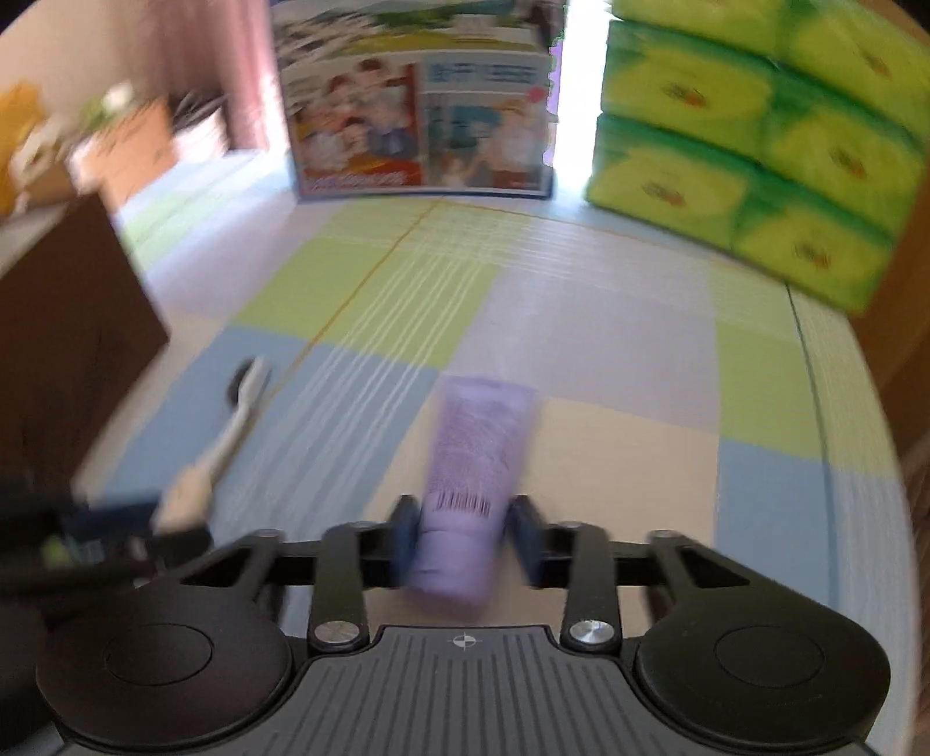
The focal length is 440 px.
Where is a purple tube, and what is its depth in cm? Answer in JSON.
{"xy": [486, 418], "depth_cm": 15.7}
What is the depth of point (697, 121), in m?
0.23
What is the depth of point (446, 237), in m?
0.29
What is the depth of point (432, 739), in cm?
3.8
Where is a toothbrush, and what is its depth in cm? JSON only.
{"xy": [185, 505], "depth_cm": 15.7}
